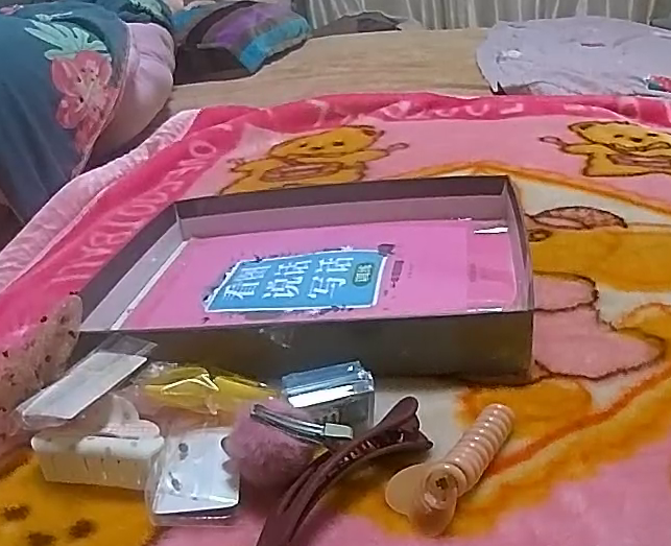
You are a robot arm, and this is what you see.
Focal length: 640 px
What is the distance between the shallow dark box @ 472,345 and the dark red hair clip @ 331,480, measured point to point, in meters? 0.119 m.
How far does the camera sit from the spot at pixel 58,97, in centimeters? 70.3 cm.
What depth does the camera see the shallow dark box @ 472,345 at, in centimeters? 33.7 cm.
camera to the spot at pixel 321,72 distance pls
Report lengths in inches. 52.2 in.
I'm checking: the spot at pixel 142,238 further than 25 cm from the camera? Yes.
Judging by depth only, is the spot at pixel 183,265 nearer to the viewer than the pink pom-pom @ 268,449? No.
